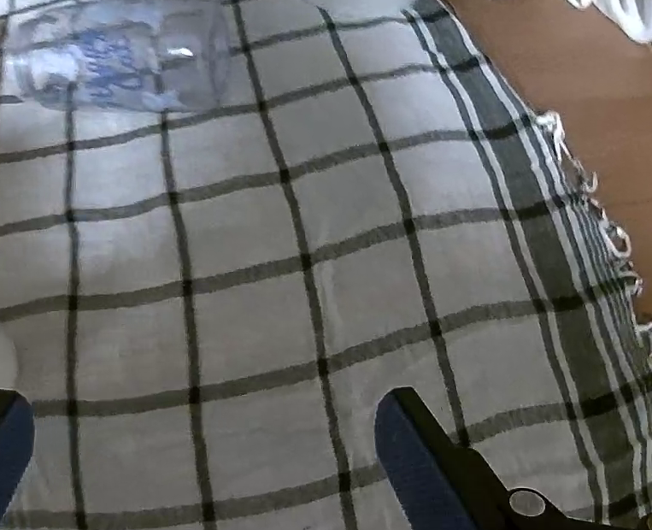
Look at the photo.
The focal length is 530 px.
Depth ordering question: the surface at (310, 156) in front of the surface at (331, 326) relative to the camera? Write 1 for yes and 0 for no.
0
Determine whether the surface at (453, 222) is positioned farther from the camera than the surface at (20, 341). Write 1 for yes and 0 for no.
1
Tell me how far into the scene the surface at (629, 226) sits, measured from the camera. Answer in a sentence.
I'd estimate 28.8 cm.
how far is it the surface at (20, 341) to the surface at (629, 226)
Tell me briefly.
Somewhere around 35.1 cm.
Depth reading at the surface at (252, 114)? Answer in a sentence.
It's about 29.6 cm away.
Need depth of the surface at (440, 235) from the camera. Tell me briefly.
About 26.7 cm.
